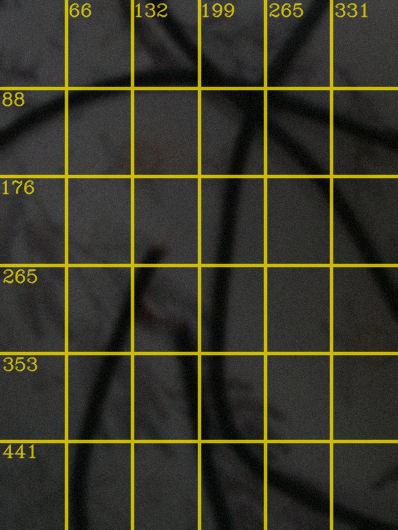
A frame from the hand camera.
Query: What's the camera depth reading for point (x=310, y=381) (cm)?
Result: 14.9 centimetres
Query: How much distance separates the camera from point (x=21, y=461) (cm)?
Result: 15.8 centimetres
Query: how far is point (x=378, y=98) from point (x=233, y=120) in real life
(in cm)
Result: 3.1 centimetres
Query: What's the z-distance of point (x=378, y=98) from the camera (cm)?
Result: 14.0 centimetres
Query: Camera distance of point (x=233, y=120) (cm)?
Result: 14.4 centimetres
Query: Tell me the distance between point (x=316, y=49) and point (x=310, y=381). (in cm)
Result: 7.1 centimetres
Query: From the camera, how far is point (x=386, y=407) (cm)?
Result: 14.7 centimetres
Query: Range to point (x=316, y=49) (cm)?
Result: 14.0 centimetres
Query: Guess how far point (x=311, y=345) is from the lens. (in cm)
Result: 14.8 centimetres
